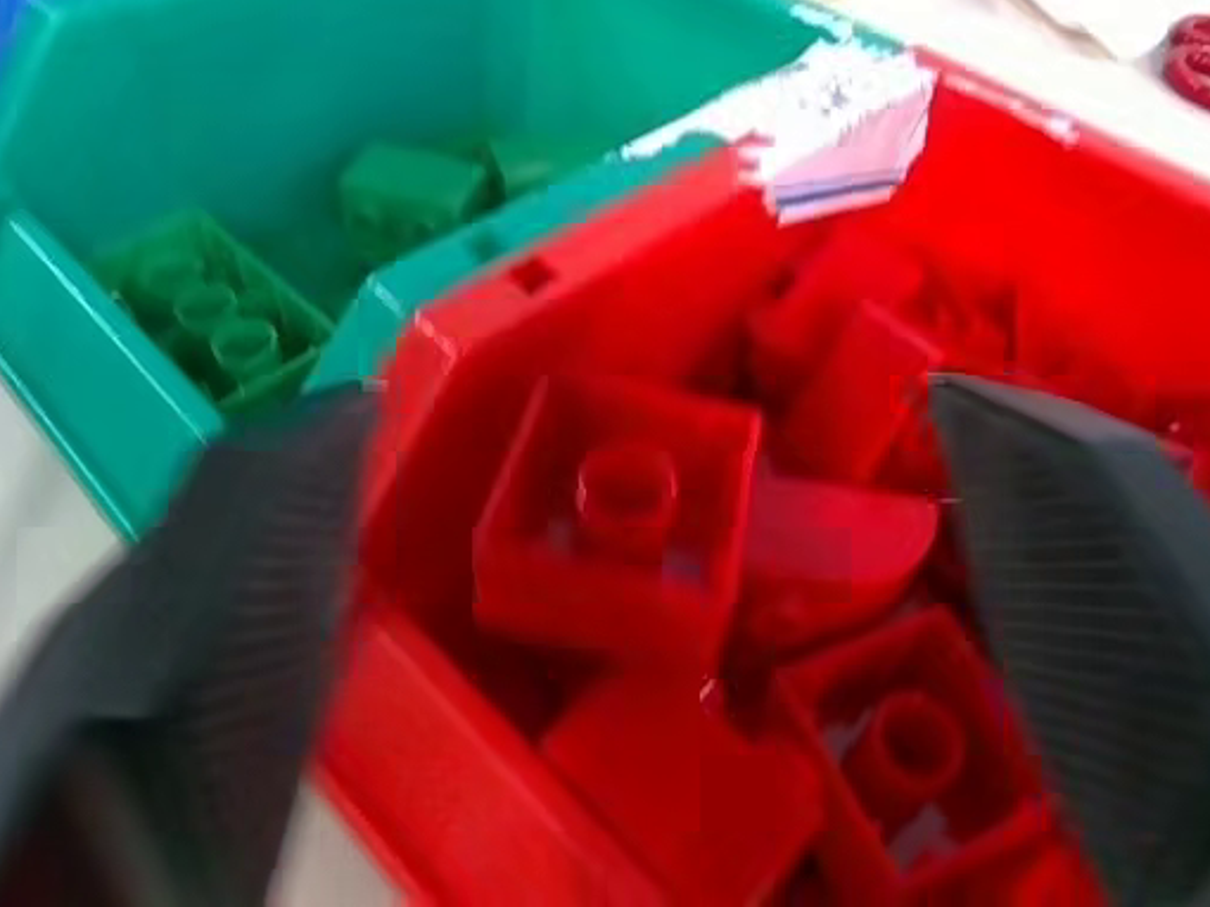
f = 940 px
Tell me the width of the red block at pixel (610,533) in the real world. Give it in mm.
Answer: Best guess: 37 millimeters.
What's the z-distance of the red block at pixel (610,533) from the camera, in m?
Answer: It's about 0.132 meters away.
